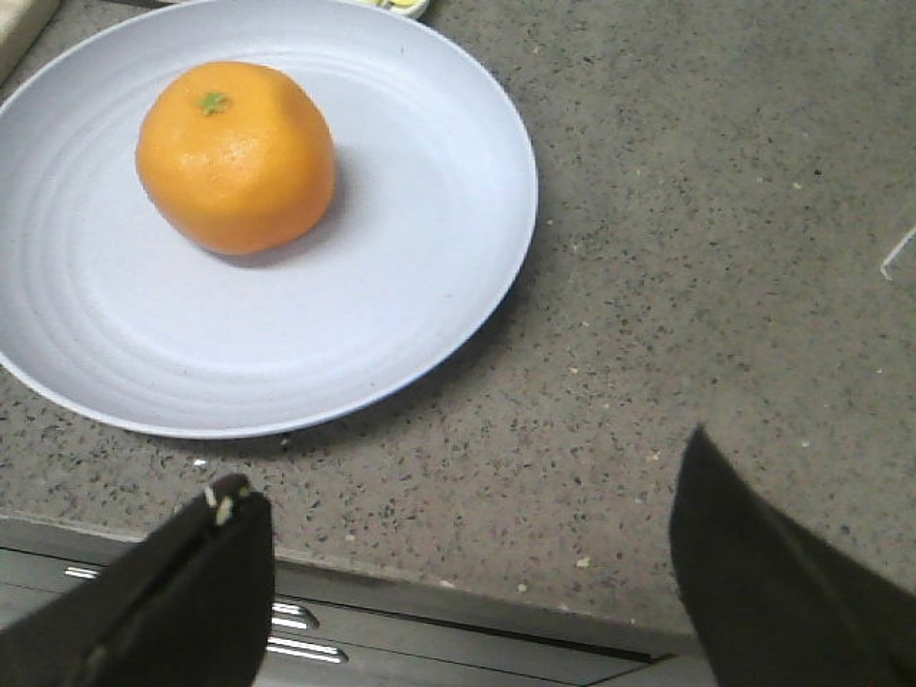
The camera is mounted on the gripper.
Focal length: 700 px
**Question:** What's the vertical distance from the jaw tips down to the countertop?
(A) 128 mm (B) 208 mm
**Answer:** A

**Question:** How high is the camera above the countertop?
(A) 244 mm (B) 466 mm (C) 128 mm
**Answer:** A

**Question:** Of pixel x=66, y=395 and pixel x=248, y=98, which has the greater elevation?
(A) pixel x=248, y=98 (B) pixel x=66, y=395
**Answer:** A

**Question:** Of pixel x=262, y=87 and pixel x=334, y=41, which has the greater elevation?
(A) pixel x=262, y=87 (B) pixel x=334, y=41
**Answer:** A

